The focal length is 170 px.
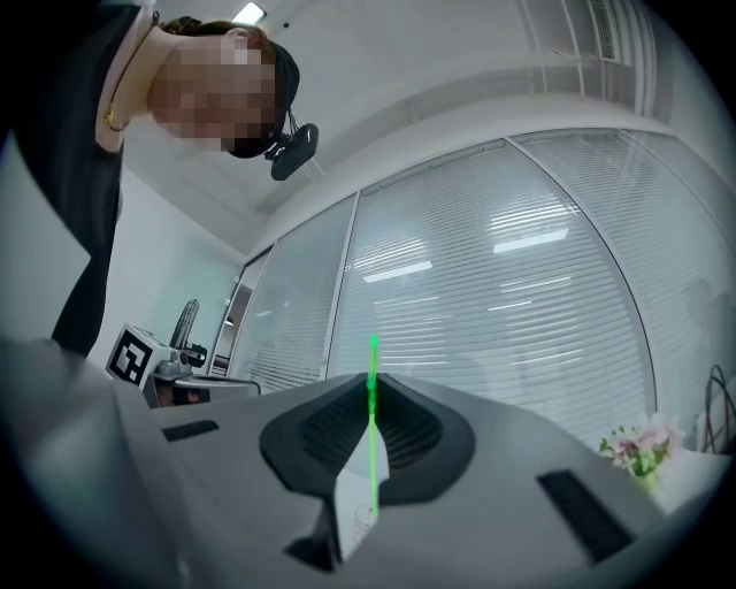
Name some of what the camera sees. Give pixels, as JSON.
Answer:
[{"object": "stick", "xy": [374, 438]}]

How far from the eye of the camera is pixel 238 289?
1.888 m

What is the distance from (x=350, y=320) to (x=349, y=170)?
61.05 inches

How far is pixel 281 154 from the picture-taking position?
0.744ft

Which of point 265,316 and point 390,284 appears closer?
point 390,284

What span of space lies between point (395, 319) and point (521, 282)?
1.411ft

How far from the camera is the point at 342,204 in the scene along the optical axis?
1.228m

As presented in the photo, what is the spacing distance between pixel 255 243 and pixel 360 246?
6.692 feet

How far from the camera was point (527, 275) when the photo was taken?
0.424m

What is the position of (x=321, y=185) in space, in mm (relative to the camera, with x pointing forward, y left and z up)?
(1732, 546, 1188)

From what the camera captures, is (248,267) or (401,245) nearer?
(401,245)

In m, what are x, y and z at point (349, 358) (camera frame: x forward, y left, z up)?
(0.628, 0.080, -0.252)

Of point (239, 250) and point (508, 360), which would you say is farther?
point (239, 250)

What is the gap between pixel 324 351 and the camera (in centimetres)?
68.9

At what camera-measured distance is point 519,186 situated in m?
0.545

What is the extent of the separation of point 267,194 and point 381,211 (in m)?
2.240

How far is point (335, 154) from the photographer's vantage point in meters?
1.788

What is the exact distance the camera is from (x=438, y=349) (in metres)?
0.485
